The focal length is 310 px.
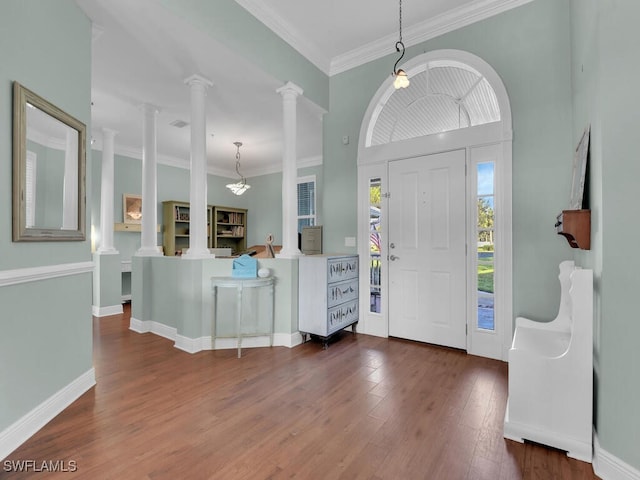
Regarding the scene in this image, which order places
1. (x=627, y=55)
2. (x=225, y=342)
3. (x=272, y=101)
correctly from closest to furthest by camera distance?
(x=627, y=55)
(x=225, y=342)
(x=272, y=101)

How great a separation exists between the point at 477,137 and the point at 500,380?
225 centimetres

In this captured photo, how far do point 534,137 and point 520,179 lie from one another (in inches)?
15.3

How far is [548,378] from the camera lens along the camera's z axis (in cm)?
174

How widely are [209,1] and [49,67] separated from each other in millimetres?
1391

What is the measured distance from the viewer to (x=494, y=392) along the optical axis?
2.34m

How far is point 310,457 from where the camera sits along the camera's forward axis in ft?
5.36

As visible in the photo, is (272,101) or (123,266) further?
(123,266)

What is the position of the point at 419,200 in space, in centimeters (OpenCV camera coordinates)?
(112, -44, 344)

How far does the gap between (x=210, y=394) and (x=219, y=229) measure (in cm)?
597

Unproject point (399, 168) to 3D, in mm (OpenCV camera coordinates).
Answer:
(927, -834, 3566)

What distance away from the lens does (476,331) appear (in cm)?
309

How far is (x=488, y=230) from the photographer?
119 inches

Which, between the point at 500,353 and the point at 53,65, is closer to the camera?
the point at 53,65

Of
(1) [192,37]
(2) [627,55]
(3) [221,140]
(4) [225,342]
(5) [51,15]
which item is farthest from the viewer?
(3) [221,140]

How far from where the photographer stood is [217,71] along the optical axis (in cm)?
322

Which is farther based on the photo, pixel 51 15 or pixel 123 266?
pixel 123 266

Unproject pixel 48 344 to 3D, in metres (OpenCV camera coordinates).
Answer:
(-1.78, 0.68, 2.00)

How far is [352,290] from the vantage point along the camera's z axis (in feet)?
12.3

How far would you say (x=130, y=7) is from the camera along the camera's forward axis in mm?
2338

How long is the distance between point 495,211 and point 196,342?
3.30 meters

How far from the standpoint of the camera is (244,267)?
3260 millimetres

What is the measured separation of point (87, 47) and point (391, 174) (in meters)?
3.04
